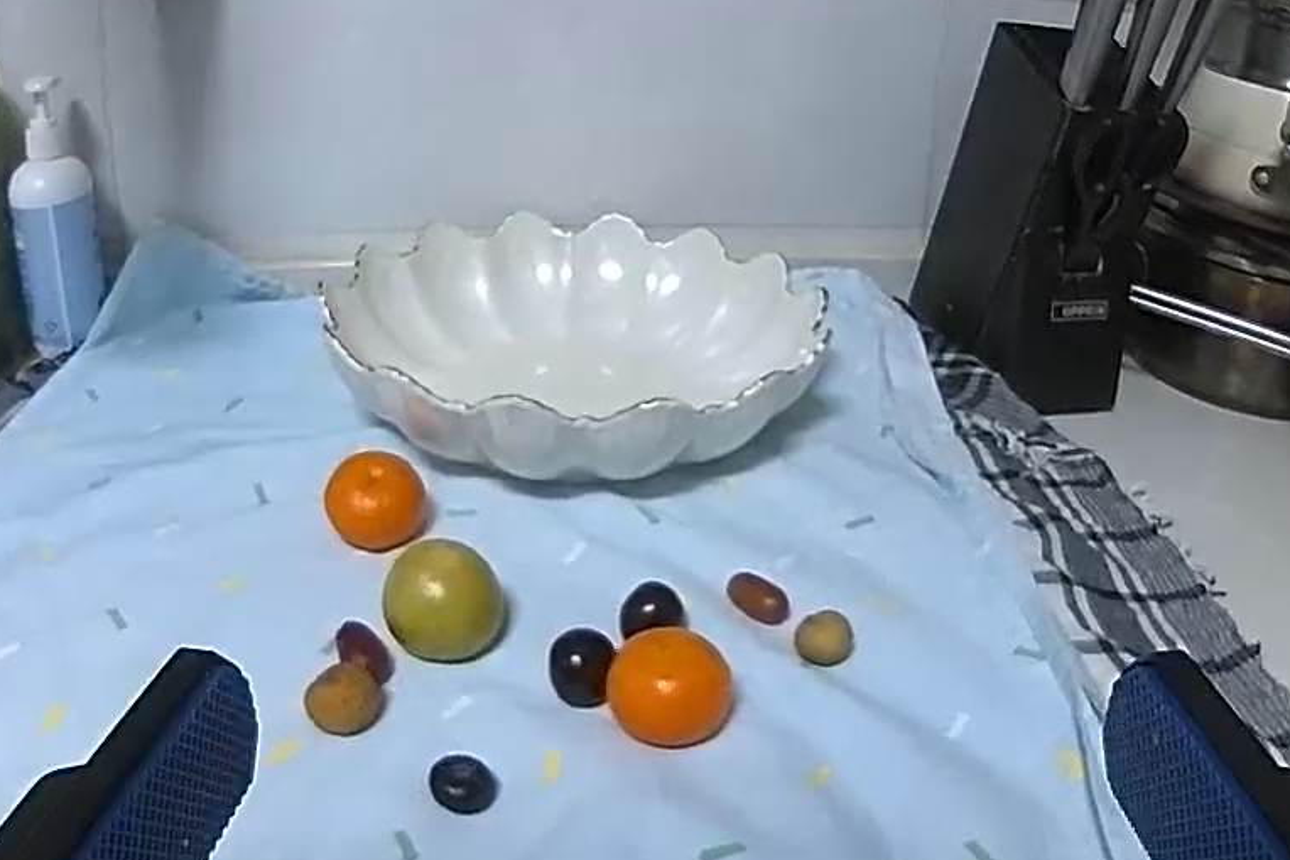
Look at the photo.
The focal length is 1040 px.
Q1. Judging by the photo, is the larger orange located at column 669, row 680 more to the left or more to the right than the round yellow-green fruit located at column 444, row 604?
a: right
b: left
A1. a

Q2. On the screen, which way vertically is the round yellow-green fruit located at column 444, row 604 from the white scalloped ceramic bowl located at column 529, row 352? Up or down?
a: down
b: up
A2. a

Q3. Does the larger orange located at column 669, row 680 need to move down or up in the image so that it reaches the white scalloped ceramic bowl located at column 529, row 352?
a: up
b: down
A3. a

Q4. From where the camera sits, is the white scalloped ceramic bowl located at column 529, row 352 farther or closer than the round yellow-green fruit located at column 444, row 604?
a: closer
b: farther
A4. b

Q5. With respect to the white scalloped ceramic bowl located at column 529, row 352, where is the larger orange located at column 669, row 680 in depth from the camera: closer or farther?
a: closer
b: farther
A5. a

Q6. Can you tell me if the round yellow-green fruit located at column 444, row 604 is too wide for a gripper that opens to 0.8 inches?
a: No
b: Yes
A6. b

